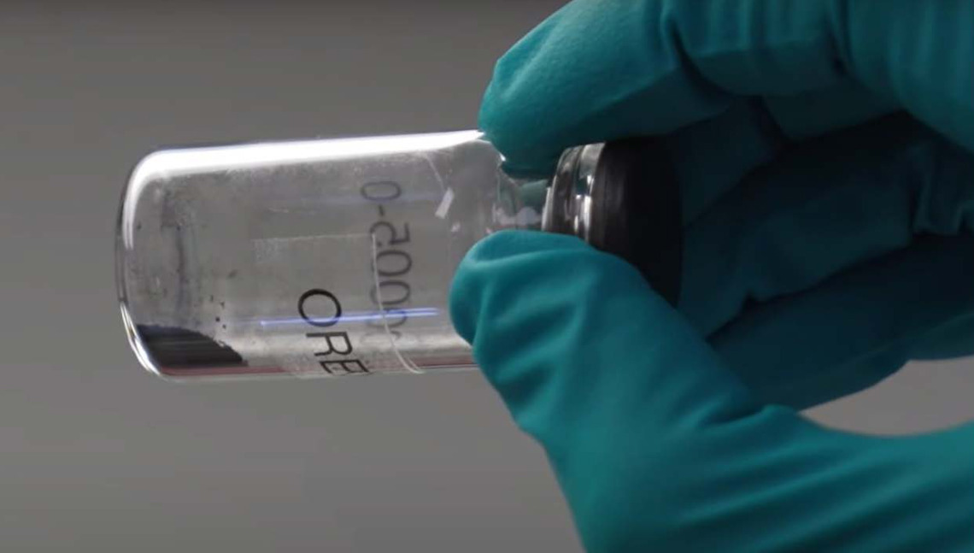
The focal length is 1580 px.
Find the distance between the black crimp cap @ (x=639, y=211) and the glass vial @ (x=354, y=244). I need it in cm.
3.6 cm

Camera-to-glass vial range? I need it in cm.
17.5 cm

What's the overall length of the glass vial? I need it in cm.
6.4 cm

